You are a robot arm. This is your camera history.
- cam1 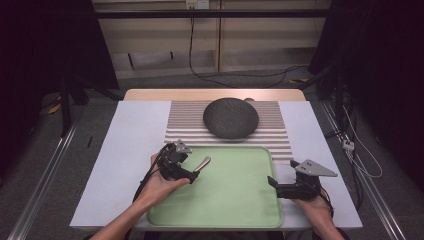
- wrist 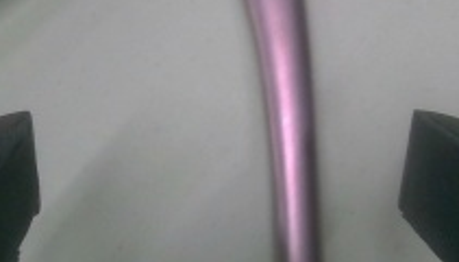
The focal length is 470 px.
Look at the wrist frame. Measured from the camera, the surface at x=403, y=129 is 0.13 m away.
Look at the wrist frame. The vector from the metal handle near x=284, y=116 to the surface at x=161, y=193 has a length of 0.04 m.
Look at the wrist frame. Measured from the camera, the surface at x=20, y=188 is 0.08 m away.
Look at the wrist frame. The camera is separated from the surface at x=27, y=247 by 0.12 m.
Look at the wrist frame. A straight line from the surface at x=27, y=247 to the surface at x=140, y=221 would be 0.03 m long.
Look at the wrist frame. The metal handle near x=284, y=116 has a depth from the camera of 0.13 m.
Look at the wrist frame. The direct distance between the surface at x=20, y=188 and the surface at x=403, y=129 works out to 0.10 m.
